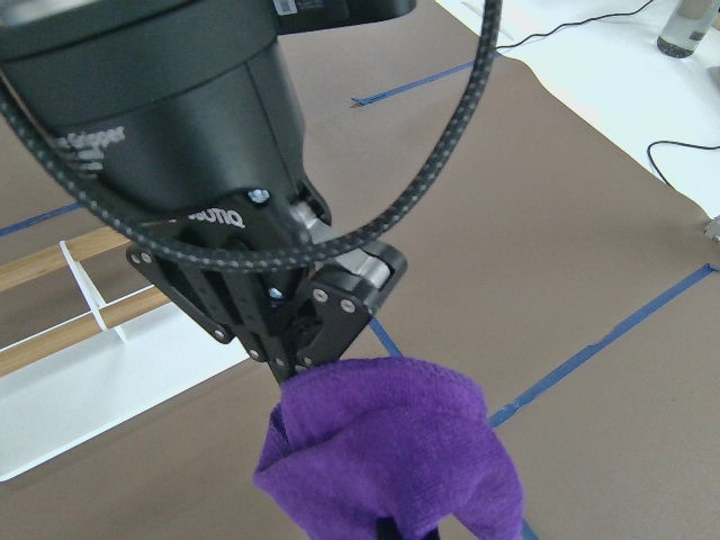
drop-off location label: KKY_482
If you measured from the camera, would the surface at <342, 312> or the surface at <587, 307> be closer?
Answer: the surface at <342, 312>
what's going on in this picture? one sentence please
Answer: a black robot gripper is holding a bunched-up purple cloth above a brown surface marked with blue tape, with a white and wooden rack off to the left.
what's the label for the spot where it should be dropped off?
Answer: KKY_482
distance from the surface at <520, 266> to the towel at <394, 451>?
Answer: 422 mm
is the surface at <520, 266> behind the surface at <674, 399> depth-wise
Answer: yes
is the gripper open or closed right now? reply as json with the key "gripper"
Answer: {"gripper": "closed"}
Checking: how far is the towel at <394, 451> from my camera right now?
Answer: 148 mm
